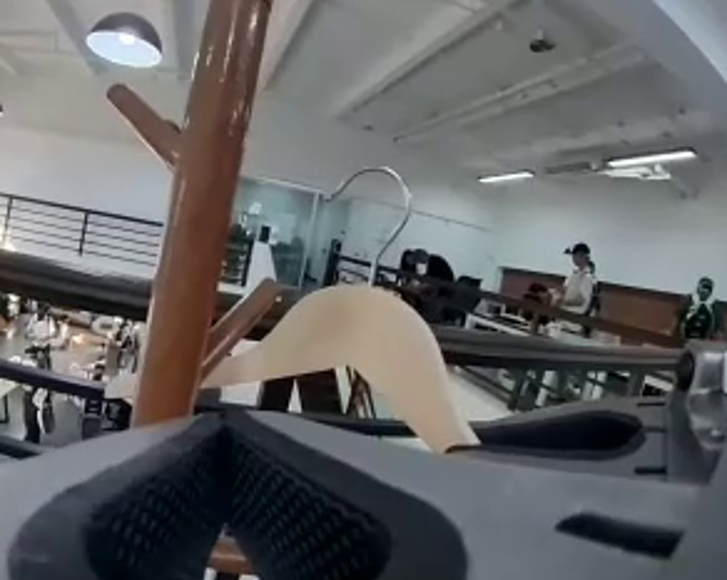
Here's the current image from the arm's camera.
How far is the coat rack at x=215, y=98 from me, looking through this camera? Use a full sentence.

From the look of it, the coat rack at x=215, y=98 is 0.15 meters from the camera.

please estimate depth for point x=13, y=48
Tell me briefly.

The camera is separated from point x=13, y=48 by 3.03 meters.

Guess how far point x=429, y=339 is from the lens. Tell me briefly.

In camera coordinates, point x=429, y=339 has a depth of 0.21 meters.

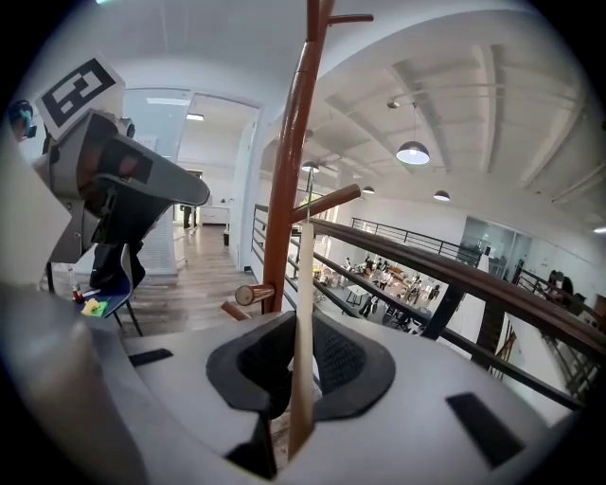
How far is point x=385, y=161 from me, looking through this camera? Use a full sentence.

From the look of it, point x=385, y=161 is 4.35 meters from the camera.

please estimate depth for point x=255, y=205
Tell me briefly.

The camera is separated from point x=255, y=205 by 1.93 meters.

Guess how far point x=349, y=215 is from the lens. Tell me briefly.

In camera coordinates, point x=349, y=215 has a depth of 7.12 meters.

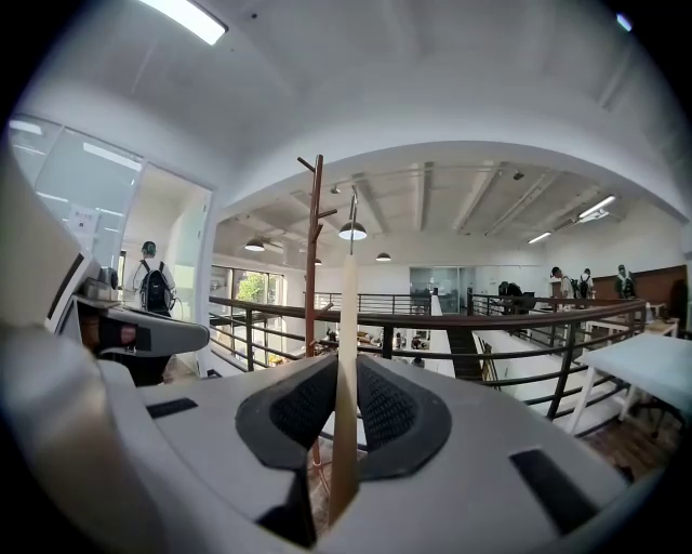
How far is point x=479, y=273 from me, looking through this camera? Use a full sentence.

From the look of it, point x=479, y=273 is 4.94 meters from the camera.

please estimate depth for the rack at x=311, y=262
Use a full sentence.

The camera is separated from the rack at x=311, y=262 by 0.60 meters.

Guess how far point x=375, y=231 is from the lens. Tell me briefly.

In camera coordinates, point x=375, y=231 has a depth of 5.99 meters.

